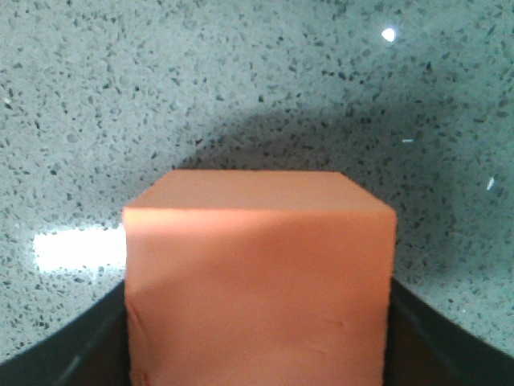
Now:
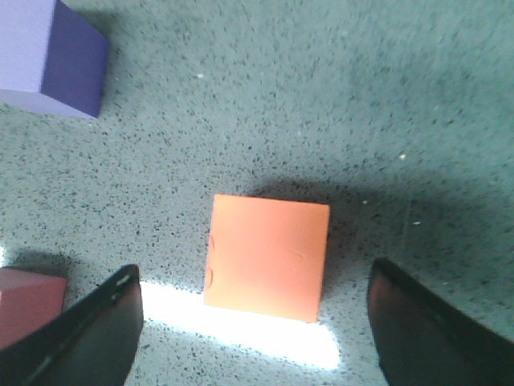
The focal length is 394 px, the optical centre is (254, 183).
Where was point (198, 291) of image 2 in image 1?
out of view
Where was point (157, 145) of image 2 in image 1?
out of view
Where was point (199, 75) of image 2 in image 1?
out of view
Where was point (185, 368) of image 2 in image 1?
out of view
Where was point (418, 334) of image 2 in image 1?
on the gripper
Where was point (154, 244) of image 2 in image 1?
out of view
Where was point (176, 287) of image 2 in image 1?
out of view
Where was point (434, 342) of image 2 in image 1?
on the gripper
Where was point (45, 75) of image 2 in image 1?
out of view
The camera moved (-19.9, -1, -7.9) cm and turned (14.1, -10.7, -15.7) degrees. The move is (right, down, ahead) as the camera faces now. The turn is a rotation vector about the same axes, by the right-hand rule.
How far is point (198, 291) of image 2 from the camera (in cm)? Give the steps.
Match in image 1: out of view, so can't triangulate
Depth by eye ≈ 26.9 cm
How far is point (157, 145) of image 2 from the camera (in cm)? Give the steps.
Match in image 1: out of view, so can't triangulate
Depth by eye ≈ 28.5 cm
